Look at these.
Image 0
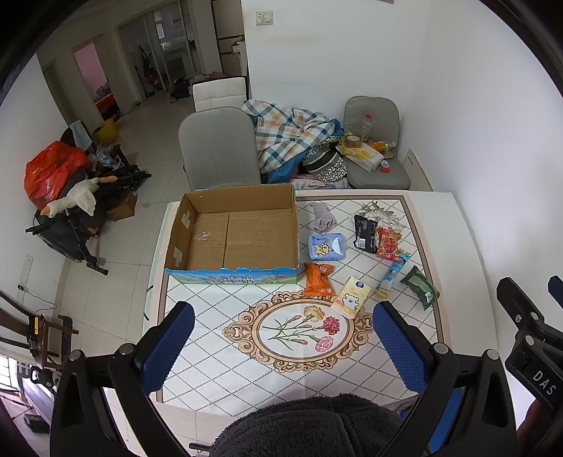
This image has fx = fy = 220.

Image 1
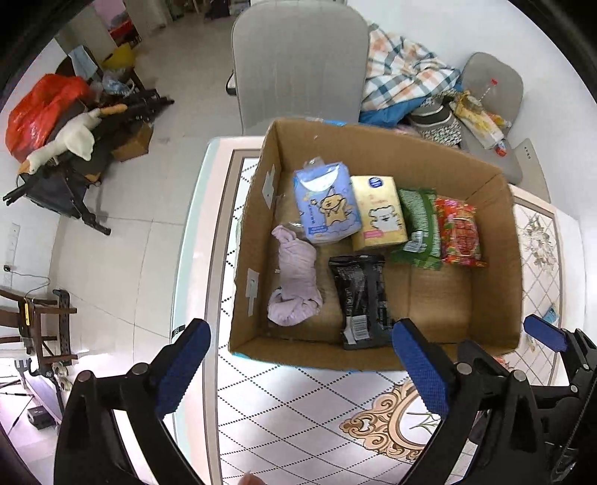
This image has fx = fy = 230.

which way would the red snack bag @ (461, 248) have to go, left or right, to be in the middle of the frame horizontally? left
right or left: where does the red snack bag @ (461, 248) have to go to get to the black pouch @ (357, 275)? left
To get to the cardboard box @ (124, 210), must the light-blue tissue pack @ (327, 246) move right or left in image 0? left
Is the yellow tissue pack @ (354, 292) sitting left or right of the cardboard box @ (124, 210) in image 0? right
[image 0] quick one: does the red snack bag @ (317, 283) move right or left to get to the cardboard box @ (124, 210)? left
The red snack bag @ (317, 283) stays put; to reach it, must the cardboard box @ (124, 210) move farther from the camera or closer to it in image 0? closer
